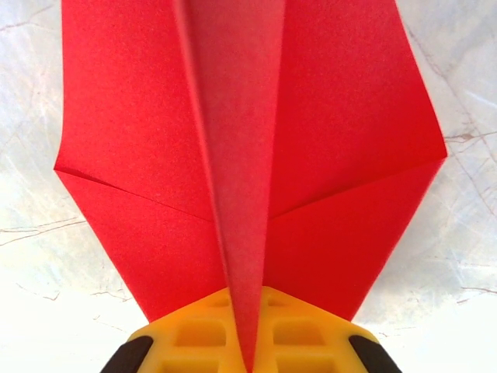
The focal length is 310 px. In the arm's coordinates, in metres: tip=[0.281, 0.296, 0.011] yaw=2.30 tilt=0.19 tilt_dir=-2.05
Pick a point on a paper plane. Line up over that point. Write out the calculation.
Paper plane: pixel (342, 155)
Where the gripper would land: (249, 300)
Error right in the picture: about 0.024 m
Error up in the picture: about 0.046 m
Picture right, in the arm's axes = (cos(yaw), sin(yaw)) = (cos(2.30), sin(2.30)) = (-0.666, 0.746)
Picture up, in the arm's axes = (-sin(yaw), cos(yaw)) = (-0.746, -0.666)
Move = error right * picture right + error up * picture up = 0.024 * (-0.666, 0.746) + 0.046 * (-0.746, -0.666) = (-0.050, -0.013) m
New position = tip + move = (0.281, 0.296) + (-0.050, -0.013) = (0.231, 0.283) m
Length of the move = sqrt((-0.050)^2 + (-0.013)^2) = 0.052 m
Already lined up (within 0.02 m)? 0.052 >= 0.02, so no
